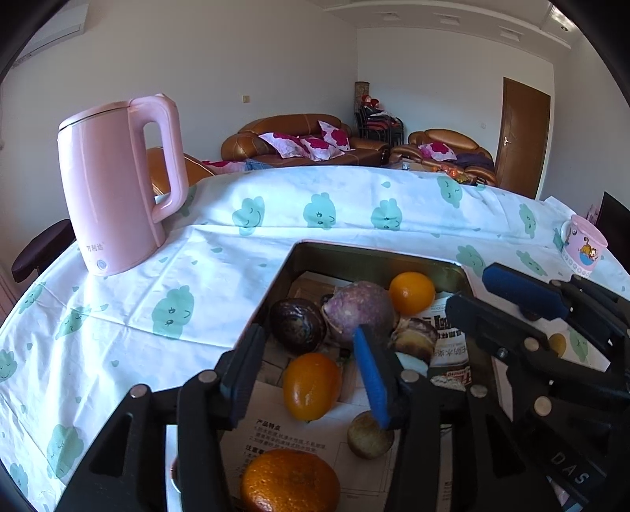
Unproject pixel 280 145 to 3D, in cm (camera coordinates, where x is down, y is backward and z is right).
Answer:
(-112.1, -197.5, -25.1)

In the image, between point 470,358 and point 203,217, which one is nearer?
point 470,358

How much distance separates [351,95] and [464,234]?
433.5cm

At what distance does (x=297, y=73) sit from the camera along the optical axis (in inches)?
93.36

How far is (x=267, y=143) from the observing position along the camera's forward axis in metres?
2.03

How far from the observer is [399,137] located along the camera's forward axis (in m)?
3.33

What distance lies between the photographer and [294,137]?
2.13 m

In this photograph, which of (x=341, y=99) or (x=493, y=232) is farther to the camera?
(x=341, y=99)

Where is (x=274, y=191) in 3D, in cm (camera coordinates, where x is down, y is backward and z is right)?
(-10.8, -31.9, -4.7)

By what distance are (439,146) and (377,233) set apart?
10.938ft

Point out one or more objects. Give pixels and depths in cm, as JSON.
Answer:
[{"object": "tin", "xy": [284, 272], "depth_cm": 18.0}]

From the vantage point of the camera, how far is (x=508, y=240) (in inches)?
11.56

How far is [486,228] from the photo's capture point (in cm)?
29.5

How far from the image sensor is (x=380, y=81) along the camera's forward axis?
312.4 centimetres

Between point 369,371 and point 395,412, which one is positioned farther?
point 369,371

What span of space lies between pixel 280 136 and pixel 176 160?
2.12 metres

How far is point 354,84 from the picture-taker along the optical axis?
10.945 feet

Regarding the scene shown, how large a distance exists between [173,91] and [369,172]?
87.29 inches
